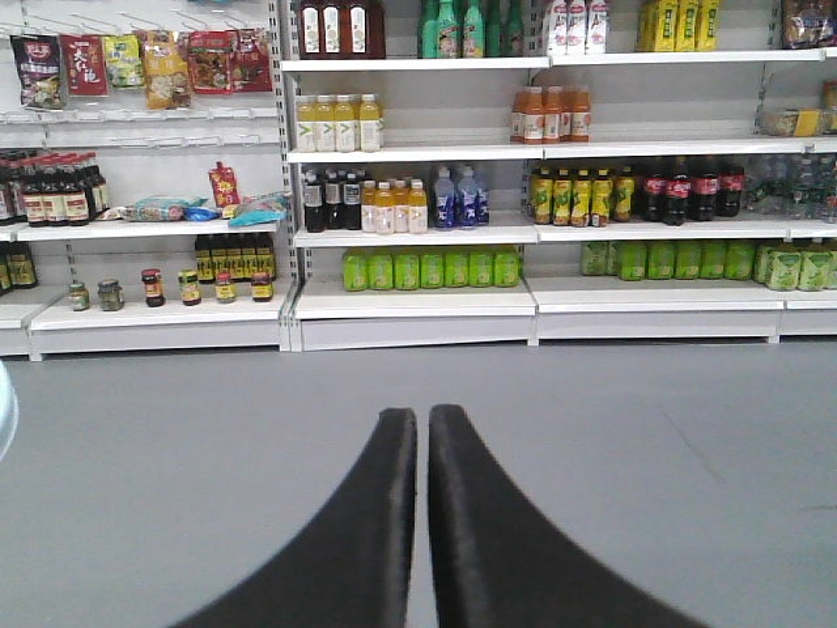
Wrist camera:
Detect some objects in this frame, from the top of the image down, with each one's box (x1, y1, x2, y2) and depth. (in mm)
1. hanging snack bag: [233, 29, 272, 93]; 2372 mm
2. hanging snack bag: [137, 30, 191, 110]; 2346 mm
3. hanging snack bag: [188, 31, 235, 96]; 2353 mm
4. red snack bag: [60, 34, 109, 96]; 2338 mm
5. hanging snack bag: [102, 34, 145, 89]; 2348 mm
6. hanging snack bag: [10, 35, 64, 110]; 2316 mm
7. red snack bag: [209, 162, 241, 209]; 2503 mm
8. green beverage can: [725, 239, 756, 280]; 2342 mm
9. green beverage can: [700, 239, 727, 280]; 2338 mm
10. green beverage can: [675, 239, 702, 280]; 2326 mm
11. green beverage can: [647, 241, 676, 280]; 2323 mm
12. green beverage can: [581, 241, 608, 276]; 2479 mm
13. green beverage can: [619, 241, 647, 281]; 2347 mm
14. green beverage can: [343, 249, 369, 292]; 2445 mm
15. small glass jar: [141, 268, 165, 307]; 2360 mm
16. small glass jar: [178, 270, 201, 306]; 2391 mm
17. small glass jar: [216, 271, 235, 304]; 2400 mm
18. small glass jar: [251, 272, 273, 302]; 2401 mm
19. small glass jar: [98, 279, 124, 311]; 2344 mm
20. small glass jar: [68, 283, 90, 311]; 2382 mm

